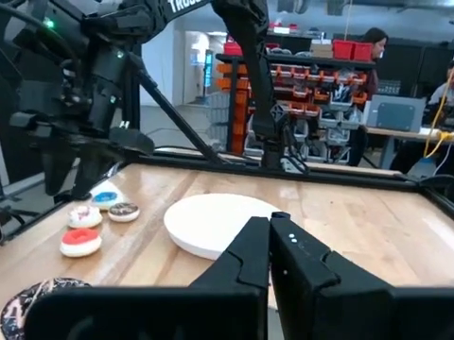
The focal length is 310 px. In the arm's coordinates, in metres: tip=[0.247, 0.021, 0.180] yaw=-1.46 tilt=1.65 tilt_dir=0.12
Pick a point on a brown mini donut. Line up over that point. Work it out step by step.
Brown mini donut: at (14, 315)
Where the gripper would land: below the image
Offset right in the image ≈ -0.192 m
Offset up in the image ≈ 0.114 m
Image right, in the arm's axes = (cos(yaw), sin(yaw)) = (cos(-1.46), sin(-1.46)) = (0.111, -0.994)
Image up, in the arm's axes = (-sin(yaw), cos(yaw)) = (0.994, 0.111)
Move = offset right * image right + offset up * image up = -0.192 * (0.111, -0.994) + 0.114 * (0.994, 0.111) = (0.092, 0.204) m
Target = tip + move = (0.247, 0.021) + (0.092, 0.204) = (0.339, 0.225) m
Distance to move = sqrt(0.092^2 + 0.204^2) = 0.224 m
Lined up before the move (within 0.02 m)? 0.224 >= 0.02, so no
